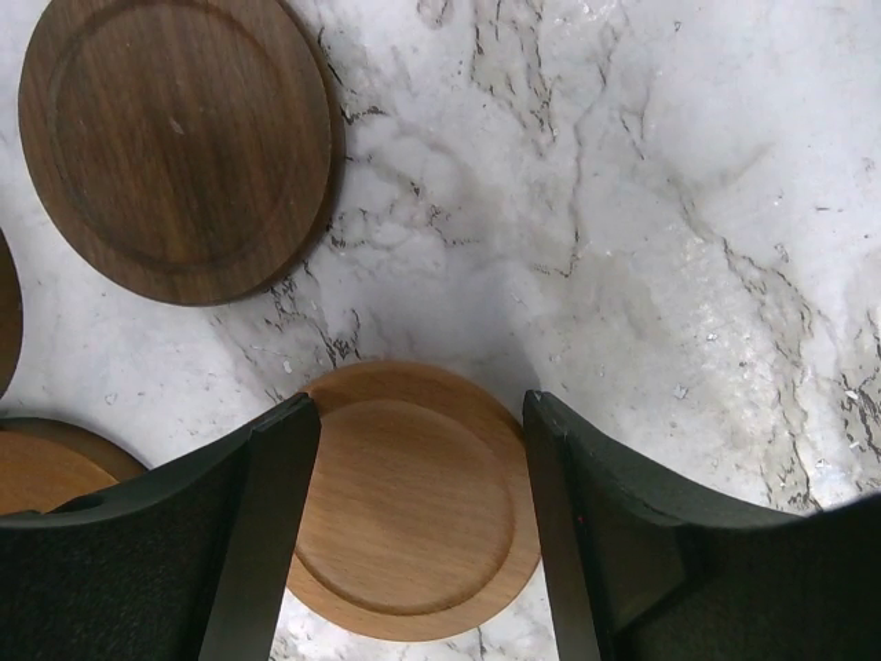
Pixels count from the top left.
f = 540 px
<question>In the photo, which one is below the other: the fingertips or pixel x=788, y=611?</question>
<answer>pixel x=788, y=611</answer>
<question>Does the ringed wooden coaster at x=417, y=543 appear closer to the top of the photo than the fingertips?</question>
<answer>no</answer>
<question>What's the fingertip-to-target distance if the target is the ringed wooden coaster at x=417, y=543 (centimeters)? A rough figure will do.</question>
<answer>about 4 cm</answer>
